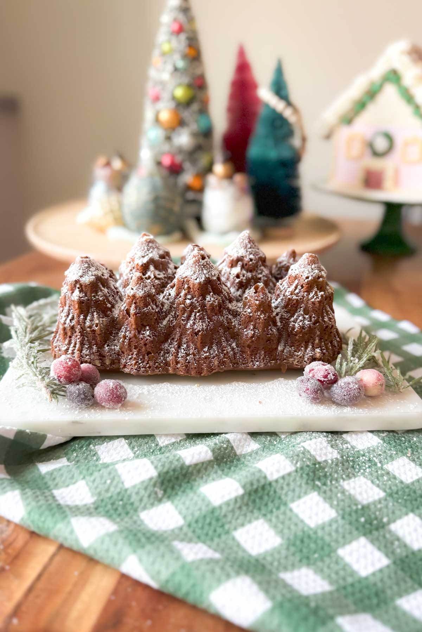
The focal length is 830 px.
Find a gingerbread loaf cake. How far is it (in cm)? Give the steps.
Position in the image: (198, 312)
Endpoints: (59, 312), (332, 309)
Size in pixels = √((332 - 59)² + (312 - 309)²) = 273 px
Actual size ≈ 21.4 cm
Depth = focal length · actual size / size in pixels = 830 · 21.4 / 273 = 65.1 cm
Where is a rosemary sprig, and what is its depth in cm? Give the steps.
Position in the image: (33, 352)
Endpoints: (20, 306), (48, 400)
Size in pixels = √((48 - 20)² + (400 - 306)²) = 98 px
Actual size ≈ 7.8 cm
Depth = focal length · actual size / size in pixels = 830 · 7.8 / 98 = 66.1 cm
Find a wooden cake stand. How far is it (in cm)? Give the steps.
Position in the image: (112, 252)
Endpoints: (26, 232), (337, 237)
Size in pixels = √((337 - 26)² + (237 - 232)²) = 311 px
Actual size ≈ 34.9 cm
Depth = focal length · actual size / size in pixels = 830 · 34.9 / 311 = 93.1 cm
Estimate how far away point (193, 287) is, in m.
0.644
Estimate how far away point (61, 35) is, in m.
1.212
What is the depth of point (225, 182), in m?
0.897
